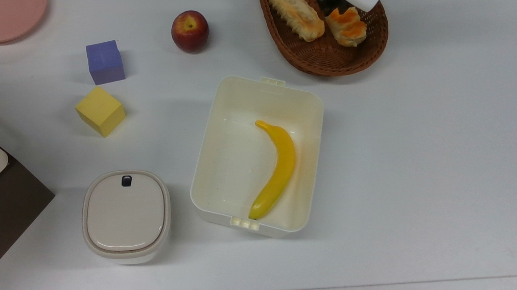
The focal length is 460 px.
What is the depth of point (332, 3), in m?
0.822
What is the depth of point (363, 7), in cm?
67.2
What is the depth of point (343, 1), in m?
0.801
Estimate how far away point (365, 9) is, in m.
0.673
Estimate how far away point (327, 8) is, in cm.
83.9
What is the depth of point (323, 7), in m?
0.825
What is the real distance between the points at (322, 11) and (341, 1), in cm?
6.9
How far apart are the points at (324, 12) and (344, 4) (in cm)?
3.9
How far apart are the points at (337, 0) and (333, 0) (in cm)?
0.6
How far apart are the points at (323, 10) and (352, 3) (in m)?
0.187
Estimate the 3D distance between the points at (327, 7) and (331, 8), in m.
0.008
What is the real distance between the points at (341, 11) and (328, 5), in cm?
5.4
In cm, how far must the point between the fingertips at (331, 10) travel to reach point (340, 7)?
1.7
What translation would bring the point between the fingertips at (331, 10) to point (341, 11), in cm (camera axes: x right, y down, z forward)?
1.6, 0.5, -1.0
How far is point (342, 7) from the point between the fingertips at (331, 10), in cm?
2.3
